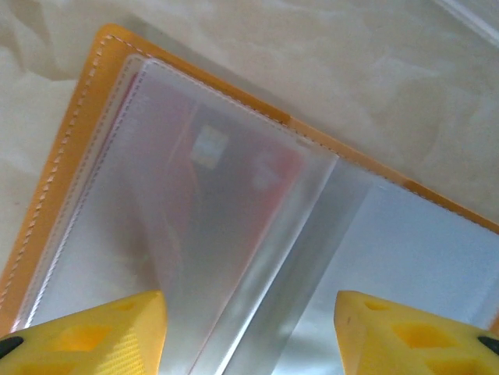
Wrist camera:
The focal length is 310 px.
Q: So, are my fingers currently left of the wallet at (71, 156)?
a. No
b. Yes
A: a
Q: Is the red card at (235, 196) sitting left or right of the wallet at (71, 156) in the photo?
a. right
b. left
A: a
